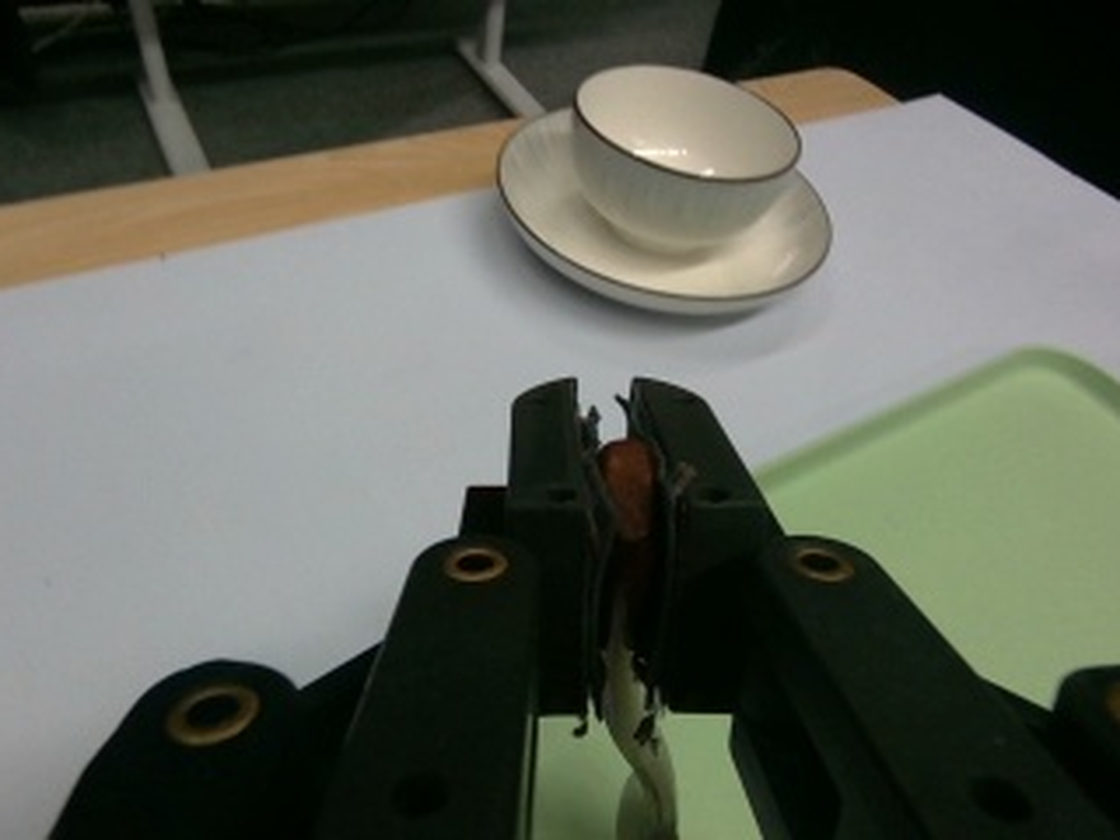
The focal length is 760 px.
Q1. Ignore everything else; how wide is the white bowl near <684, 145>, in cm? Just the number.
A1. 11.1

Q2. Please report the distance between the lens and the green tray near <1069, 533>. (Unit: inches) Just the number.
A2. 12.8

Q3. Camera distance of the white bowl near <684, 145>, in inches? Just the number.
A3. 16.6

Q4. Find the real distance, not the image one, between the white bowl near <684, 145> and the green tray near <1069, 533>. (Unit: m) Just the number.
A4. 0.268

